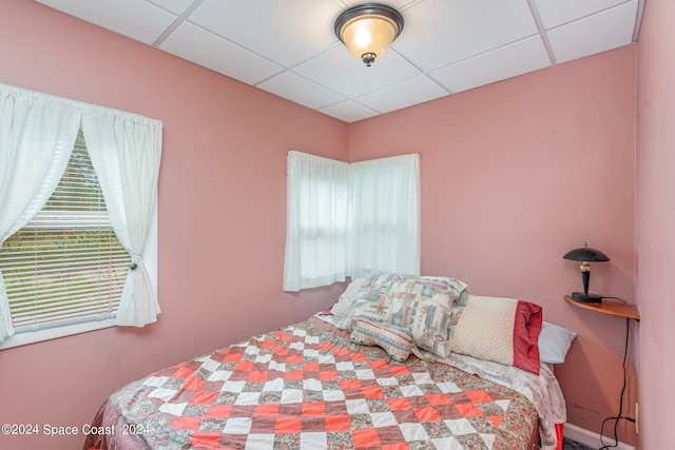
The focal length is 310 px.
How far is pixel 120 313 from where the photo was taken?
1844 millimetres

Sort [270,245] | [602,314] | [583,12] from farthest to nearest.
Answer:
[270,245] → [602,314] → [583,12]

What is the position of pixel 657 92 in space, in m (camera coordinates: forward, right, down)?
(1.24, 1.28, -0.53)

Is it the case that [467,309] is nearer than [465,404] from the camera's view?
No

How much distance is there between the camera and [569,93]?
2143mm

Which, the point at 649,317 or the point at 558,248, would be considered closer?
the point at 649,317

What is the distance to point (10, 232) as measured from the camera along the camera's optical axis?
1.54 m

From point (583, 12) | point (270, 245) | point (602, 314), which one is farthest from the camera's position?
point (270, 245)

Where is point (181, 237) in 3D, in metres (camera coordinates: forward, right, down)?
(2.15, -1.08, 0.09)

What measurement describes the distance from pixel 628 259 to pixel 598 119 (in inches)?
36.2

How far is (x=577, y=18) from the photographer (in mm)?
1707

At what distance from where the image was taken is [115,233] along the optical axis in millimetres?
1874

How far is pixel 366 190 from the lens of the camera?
10.6ft

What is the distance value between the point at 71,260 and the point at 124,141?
75 centimetres

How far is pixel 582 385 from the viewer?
210 centimetres

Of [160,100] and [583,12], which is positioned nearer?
[583,12]

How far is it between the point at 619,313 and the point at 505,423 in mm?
1076

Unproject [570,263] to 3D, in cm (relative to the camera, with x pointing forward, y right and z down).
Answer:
(213, 160, 27)

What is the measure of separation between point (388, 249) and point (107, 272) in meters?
2.24

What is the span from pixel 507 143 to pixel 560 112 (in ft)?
1.22

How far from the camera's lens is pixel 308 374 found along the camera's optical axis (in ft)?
5.45

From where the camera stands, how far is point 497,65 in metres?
2.20

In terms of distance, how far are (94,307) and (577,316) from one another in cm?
309
